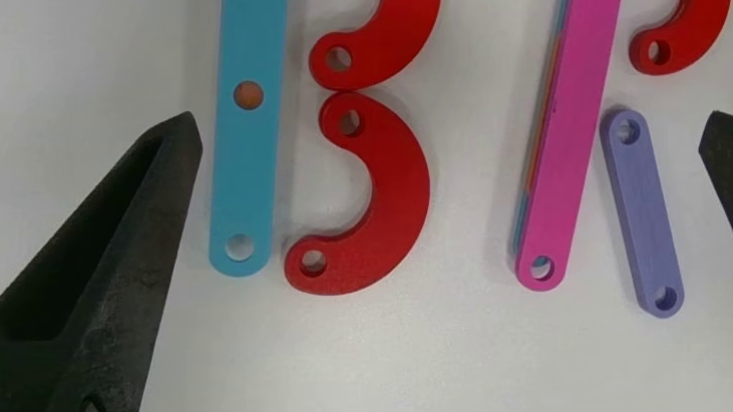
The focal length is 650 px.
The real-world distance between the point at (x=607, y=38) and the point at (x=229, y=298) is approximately 0.166 meters.
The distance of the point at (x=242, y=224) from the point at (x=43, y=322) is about 0.136 meters.
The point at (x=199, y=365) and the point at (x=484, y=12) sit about 0.163 meters from each other.
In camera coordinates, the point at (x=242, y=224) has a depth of 0.217 meters.
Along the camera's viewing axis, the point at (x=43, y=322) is 0.081 meters out.
